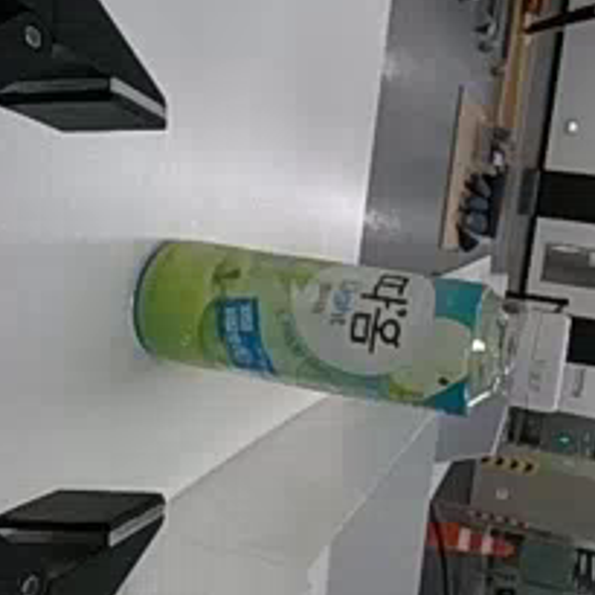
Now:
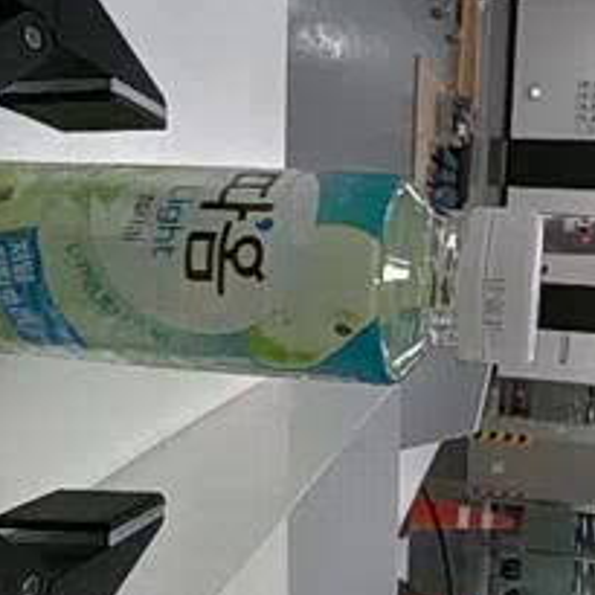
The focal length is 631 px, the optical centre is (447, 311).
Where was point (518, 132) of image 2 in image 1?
[552, 164]
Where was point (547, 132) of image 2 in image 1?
[581, 166]
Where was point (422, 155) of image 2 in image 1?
[457, 181]
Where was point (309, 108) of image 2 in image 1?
hidden
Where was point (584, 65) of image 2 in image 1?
out of view
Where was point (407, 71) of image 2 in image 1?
[451, 100]
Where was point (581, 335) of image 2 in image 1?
out of view
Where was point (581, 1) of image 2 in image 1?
out of view
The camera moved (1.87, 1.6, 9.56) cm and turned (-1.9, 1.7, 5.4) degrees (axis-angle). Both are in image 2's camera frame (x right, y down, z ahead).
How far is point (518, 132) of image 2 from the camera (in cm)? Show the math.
Match in image 1: (552, 164)
Lens distortion: small
Without the rotation = (552, 164) rotated by (1.9, -1.7, -5.4) degrees = (518, 134)
Shift in y = 134 - 132 = 2 px, too small to triangulate
Depth ≈ 1096.5 cm
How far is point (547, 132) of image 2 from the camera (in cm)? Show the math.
Match in image 1: (581, 166)
Lens distortion: small
Without the rotation = (581, 166) rotated by (1.9, -1.7, -5.4) degrees = (547, 134)
Shift in y = 134 - 132 = 2 px, too small to triangulate
Depth ≈ 1084.6 cm
